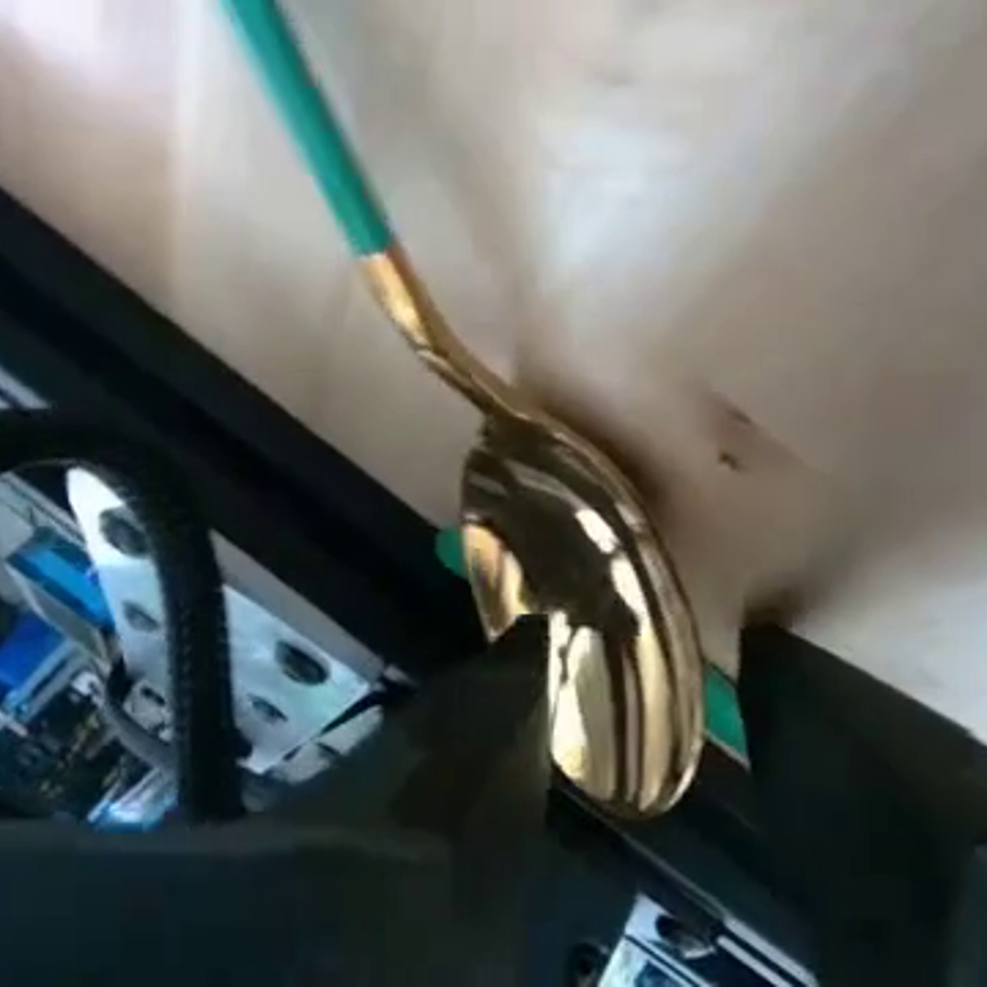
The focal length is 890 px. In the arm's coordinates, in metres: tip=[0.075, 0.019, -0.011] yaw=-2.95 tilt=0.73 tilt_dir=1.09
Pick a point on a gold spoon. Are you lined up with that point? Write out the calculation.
Gold spoon: pixel (577, 618)
Where the gripper would land, going straight down: (649, 656)
Error right in the picture ≈ -0.007 m
Error up in the picture ≈ 0.011 m
Picture right, in the arm's axes = (cos(yaw), sin(yaw)) = (cos(-2.95), sin(-2.95)) = (-0.982, -0.190)
Picture up, in the arm's axes = (-sin(yaw), cos(yaw)) = (0.190, -0.982)
Move = error right × picture right + error up × picture up = -0.007 × (-0.982, -0.190) + 0.011 × (0.190, -0.982) = (0.009, -0.009) m
Goal = tip + move = (0.075, 0.019) + (0.009, -0.009) = (0.084, 0.010) m
Length of the move = √(0.009² + (-0.009)²) = 0.013 m
Lined up (within 0.02 m)? 0.013 < 0.02, so yes
